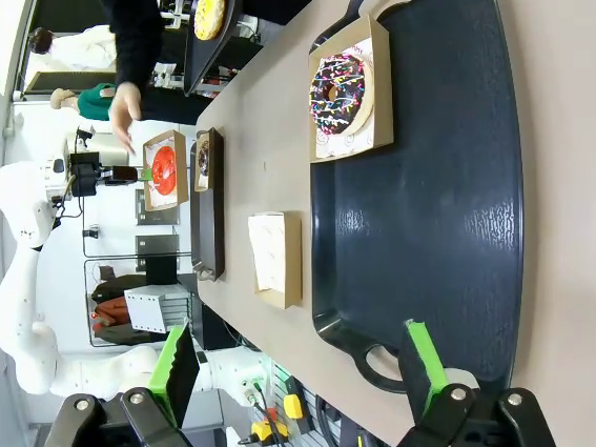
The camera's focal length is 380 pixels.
Is the spot at pixel [527, 384] at less than 6 inches from the camera? (yes/no)
=> no
The spot at pixel [557, 310] — depth? Give it in inches. Roughly is fine. Tell me briefly.
=> Its depth is about 9 inches.
What's the distance to the spot at pixel [240, 186] from the camera position? Give it in inches. Roughly is fine. Tell me briefly.
=> Approximately 32 inches.
